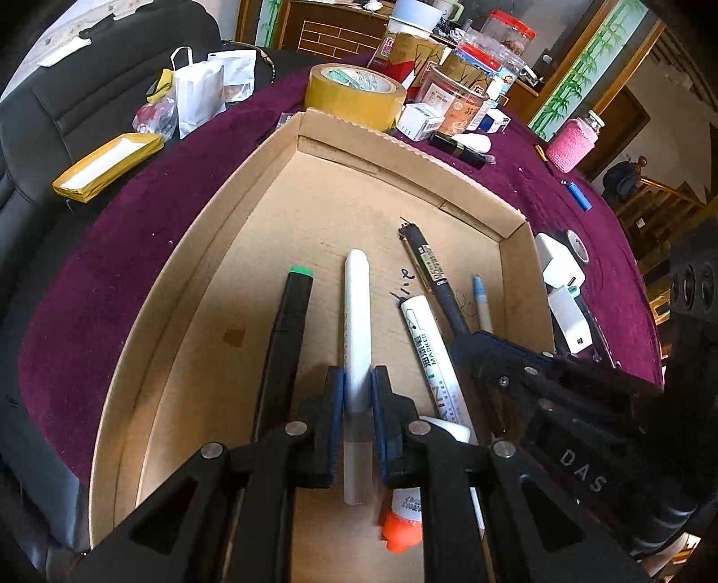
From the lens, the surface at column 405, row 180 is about 8.0 inches away.
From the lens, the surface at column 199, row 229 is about 4.3 inches away.
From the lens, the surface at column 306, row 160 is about 7.7 inches away.
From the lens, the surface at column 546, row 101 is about 30.3 inches away.
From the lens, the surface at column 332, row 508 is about 4.1 inches away.
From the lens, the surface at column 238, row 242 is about 5.9 inches away.
